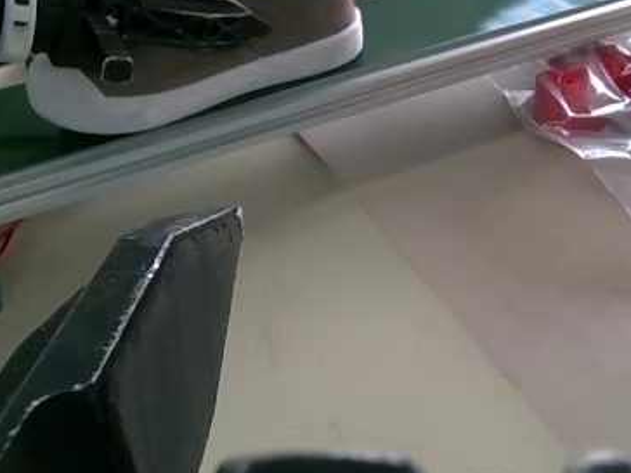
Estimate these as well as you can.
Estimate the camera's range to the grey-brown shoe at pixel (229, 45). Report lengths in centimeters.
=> 32.5 cm.
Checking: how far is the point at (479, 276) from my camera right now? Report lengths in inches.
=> 12.9 in.
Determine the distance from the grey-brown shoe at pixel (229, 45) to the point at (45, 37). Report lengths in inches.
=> 3.1 in.
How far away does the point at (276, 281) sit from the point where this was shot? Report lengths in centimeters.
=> 34.1 cm.
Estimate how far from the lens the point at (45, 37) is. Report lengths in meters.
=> 0.292 m.
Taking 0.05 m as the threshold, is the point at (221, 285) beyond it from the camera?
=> Yes.
